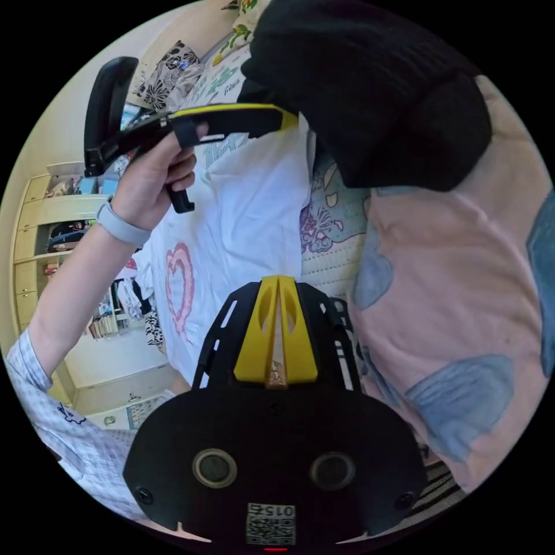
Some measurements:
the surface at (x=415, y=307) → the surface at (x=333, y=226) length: 10.9 cm.
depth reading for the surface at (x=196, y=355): 40.3 cm.
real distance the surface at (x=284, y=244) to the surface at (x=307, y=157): 10.4 cm.
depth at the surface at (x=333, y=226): 15.1 cm.
